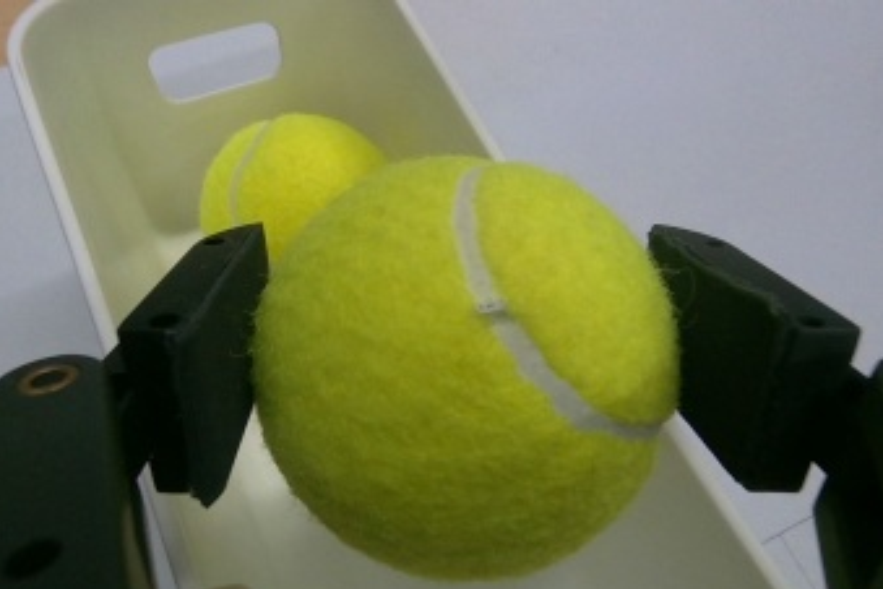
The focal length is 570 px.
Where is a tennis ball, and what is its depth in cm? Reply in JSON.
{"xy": [467, 363], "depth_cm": 7.3}
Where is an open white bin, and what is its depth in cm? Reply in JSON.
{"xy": [89, 144], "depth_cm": 16.4}
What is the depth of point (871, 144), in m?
0.278
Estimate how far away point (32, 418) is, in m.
0.066
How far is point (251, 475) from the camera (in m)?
0.193
